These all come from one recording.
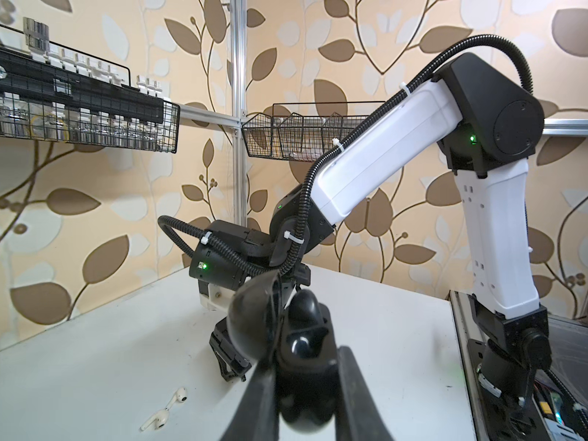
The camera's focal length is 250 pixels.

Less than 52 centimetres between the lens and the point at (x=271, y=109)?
No
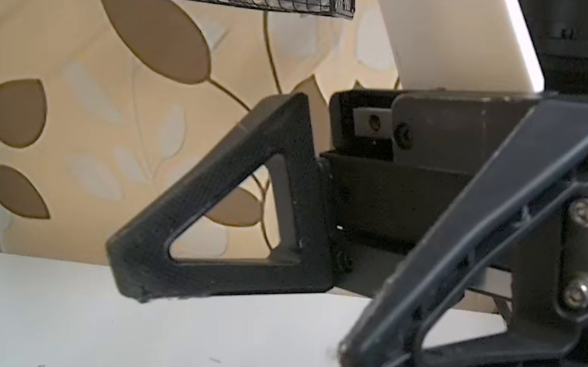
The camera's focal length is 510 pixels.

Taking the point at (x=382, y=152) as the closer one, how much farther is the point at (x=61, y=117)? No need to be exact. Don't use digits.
Sixty-one centimetres
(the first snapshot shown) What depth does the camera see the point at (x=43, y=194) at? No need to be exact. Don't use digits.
Forty-eight centimetres
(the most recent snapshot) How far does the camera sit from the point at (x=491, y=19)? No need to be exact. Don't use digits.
Thirteen centimetres
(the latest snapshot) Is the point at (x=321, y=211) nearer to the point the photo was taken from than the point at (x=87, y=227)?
Yes
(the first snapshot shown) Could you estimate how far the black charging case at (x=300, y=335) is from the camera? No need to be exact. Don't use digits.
Eight centimetres
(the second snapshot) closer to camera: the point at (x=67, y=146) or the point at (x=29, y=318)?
The point at (x=29, y=318)
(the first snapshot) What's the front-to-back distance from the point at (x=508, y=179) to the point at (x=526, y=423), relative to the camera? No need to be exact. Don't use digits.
Five centimetres
